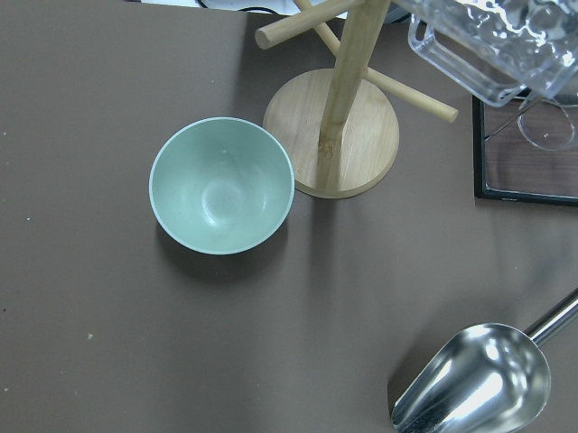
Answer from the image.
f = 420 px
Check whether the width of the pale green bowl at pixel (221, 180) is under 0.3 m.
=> Yes.
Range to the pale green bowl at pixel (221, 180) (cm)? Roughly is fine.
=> 44 cm.
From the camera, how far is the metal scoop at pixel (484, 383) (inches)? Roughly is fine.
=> 16 in.
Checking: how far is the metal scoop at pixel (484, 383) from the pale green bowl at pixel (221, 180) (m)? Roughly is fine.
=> 0.32 m.
